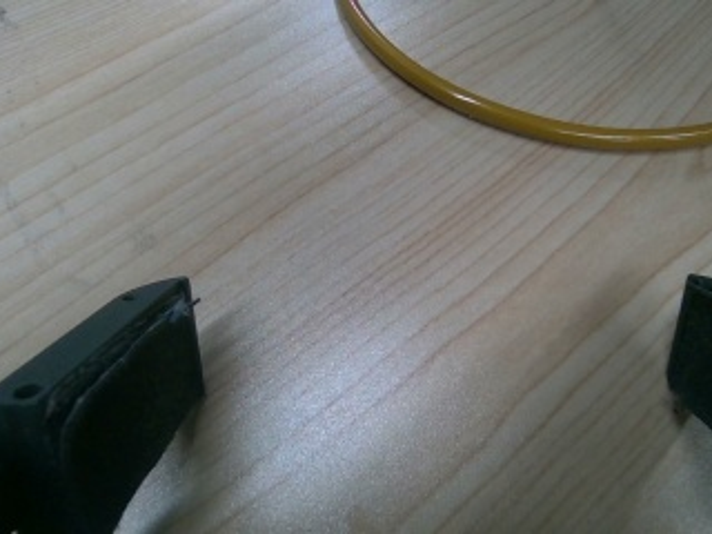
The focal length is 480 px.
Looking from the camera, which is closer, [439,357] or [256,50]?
[439,357]

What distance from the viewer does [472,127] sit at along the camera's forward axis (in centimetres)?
13.0

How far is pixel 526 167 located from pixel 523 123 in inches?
0.59

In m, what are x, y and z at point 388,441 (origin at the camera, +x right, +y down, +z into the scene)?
(0.007, 0.035, 0.098)

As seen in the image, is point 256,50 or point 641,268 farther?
point 256,50

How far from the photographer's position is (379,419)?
99 mm

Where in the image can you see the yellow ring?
(579,127)

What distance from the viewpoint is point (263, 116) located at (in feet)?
0.449

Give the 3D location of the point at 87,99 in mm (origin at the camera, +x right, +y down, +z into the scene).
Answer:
(-77, -49, 143)

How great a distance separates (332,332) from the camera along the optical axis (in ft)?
0.352

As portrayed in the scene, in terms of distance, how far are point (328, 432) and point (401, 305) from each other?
31mm

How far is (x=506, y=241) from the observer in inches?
4.39

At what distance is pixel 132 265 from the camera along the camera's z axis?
0.118 metres

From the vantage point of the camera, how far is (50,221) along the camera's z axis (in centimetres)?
12.6

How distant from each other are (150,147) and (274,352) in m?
0.069

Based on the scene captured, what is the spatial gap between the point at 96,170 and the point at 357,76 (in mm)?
76

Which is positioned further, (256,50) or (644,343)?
(256,50)

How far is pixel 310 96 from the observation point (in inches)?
5.49
